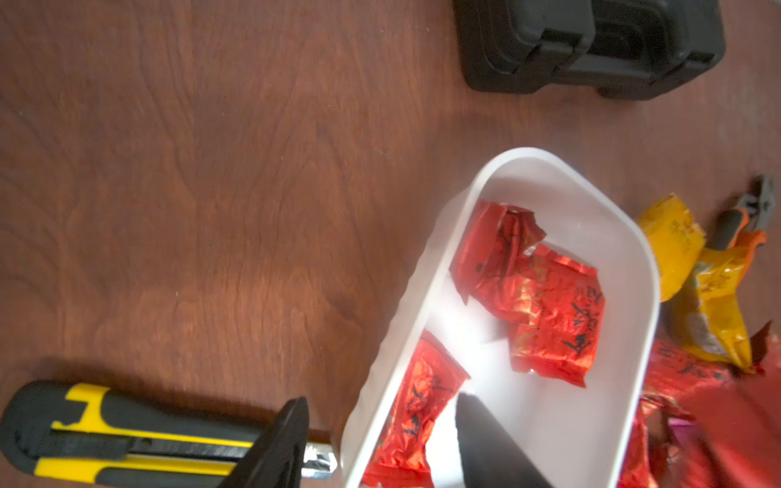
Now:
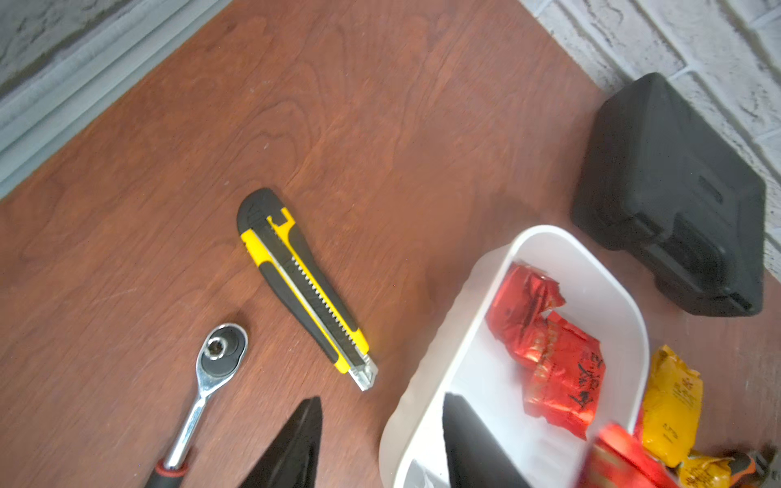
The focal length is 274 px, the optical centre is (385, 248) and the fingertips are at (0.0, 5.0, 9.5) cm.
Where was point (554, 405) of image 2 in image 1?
[546, 355]
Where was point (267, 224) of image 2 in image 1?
[61, 433]
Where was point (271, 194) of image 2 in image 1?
[40, 388]
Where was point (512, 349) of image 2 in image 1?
[493, 307]
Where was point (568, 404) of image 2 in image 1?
[562, 352]
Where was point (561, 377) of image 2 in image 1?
[553, 322]
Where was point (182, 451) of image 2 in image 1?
out of view
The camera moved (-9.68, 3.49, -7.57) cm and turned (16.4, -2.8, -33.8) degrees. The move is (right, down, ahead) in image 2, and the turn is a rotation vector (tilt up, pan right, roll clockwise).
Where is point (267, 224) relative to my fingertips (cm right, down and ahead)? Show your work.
In image 1: (61, 433)
Lens distortion: small
Corrected for the turn = (61, 433) rotated by (-16.4, 2.8, 33.8) degrees = (-22, 299)
Disparity in x = -22 − 267 = -289 px
Pixels from centre = -22 − 385 = -407 px
Depth = (focal length × move right − pixels from centre × move ahead) / disparity = (274 × (-9.68) − (-407) × (-7.57)) / (-289) = (-2652.32 − 3080.99) / (-289) = -5733.31 / (-289) = 19.8 cm
Right of the camera ≈ -8.6 cm
Down from the camera ≈ -1.6 cm
From the fingertips = (right, down, depth) − fingertips = (-8.6, -1.6, 19.8) − (0.0, 5.0, 9.5) = (-8.6, -6.6, 10.3) cm
Between the fingers? no
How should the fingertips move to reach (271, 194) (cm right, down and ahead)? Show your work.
In image 1: (40, 388)
Lens distortion: small
Corrected for the turn = (40, 388) rotated by (-16.4, 2.8, 33.8) degrees = (7, 249)
Disparity in x = 7 − 271 = -264 px
Pixels from centre = 7 − 385 = -378 px
Depth = (focal length × move right − pixels from centre × move ahead) / disparity = (274 × (-9.68) − (-378) × (-7.57)) / (-264) = (-2652.32 − 2861.46) / (-264) = -5513.78 / (-264) = 20.9 cm
Right of the camera ≈ -8.7 cm
Down from the camera ≈ -3.9 cm
From the fingertips = (right, down, depth) − fingertips = (-8.7, -3.9, 20.9) − (0.0, 5.0, 9.5) = (-8.7, -8.9, 11.4) cm
Between the fingers? no
